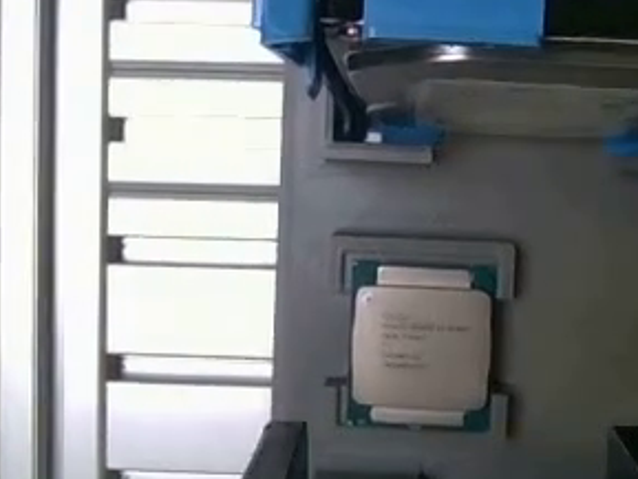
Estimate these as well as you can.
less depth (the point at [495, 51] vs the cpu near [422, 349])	The point at [495, 51]
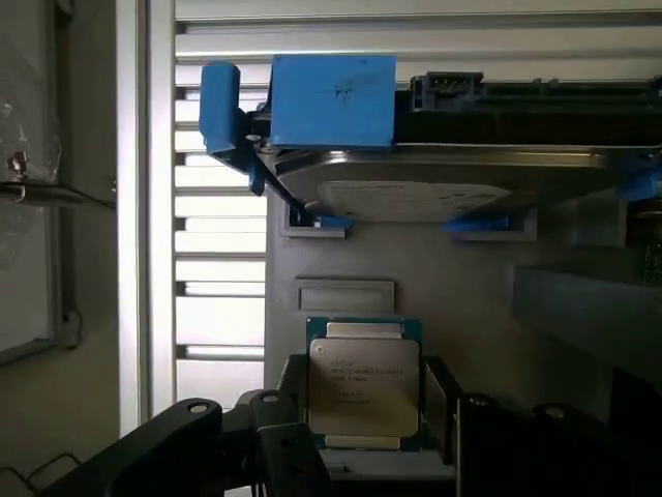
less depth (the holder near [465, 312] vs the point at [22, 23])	The holder near [465, 312]
